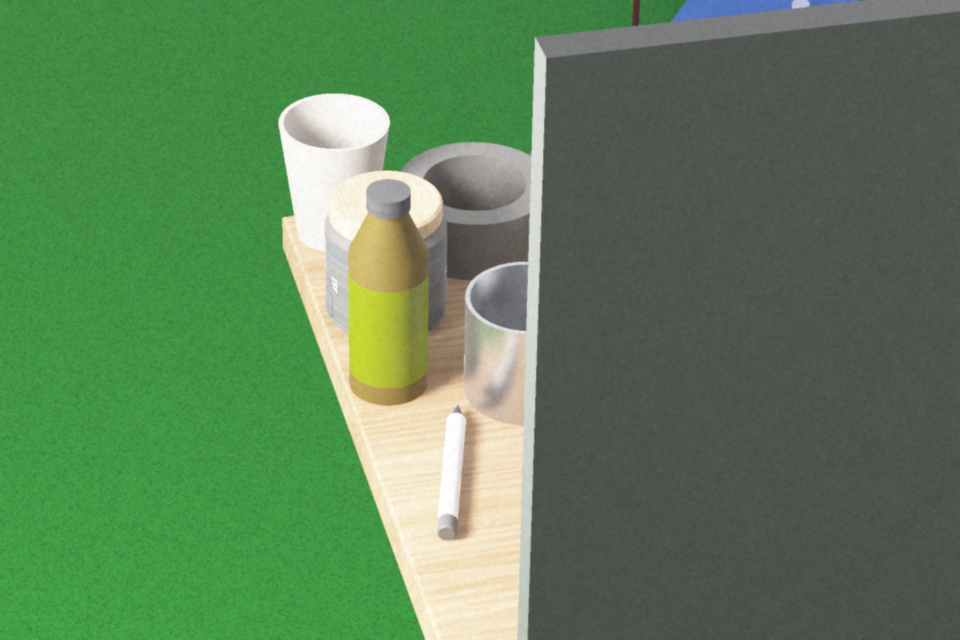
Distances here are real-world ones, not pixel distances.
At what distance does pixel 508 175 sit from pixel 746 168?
82.3cm

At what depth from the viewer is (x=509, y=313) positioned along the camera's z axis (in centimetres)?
224.3

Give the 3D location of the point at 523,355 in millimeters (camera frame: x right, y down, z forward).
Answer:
(29, 24, 2163)

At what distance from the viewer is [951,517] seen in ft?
5.700

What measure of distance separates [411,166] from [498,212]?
8.8 cm

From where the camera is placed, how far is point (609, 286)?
159.4 cm

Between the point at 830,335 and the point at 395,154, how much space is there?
2.048 meters

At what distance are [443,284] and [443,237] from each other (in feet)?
0.132

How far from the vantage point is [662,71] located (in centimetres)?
153.0

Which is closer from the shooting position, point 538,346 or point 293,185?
point 538,346

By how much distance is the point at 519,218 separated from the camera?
2322 millimetres

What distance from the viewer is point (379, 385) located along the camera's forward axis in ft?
7.230

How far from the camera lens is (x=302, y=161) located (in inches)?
91.29

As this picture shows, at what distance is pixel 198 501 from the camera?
10.295 ft

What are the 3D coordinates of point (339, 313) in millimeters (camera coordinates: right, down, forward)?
(-98, -5, 2270)

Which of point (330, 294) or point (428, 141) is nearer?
point (330, 294)

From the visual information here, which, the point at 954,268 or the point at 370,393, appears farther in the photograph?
the point at 370,393

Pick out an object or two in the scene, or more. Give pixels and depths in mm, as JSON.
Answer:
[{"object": "cup", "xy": [328, 153], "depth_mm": 2305}, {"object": "marker", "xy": [451, 475], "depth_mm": 2129}]
